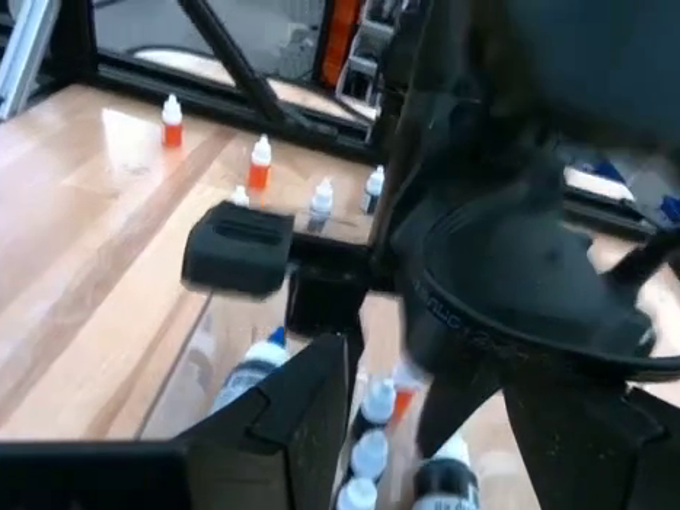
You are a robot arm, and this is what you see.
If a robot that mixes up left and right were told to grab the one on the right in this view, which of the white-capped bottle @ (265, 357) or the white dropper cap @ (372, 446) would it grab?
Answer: The white-capped bottle.
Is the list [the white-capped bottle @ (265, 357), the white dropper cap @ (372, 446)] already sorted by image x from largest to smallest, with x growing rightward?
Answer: No.
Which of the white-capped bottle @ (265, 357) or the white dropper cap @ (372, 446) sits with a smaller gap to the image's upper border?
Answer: The white-capped bottle.
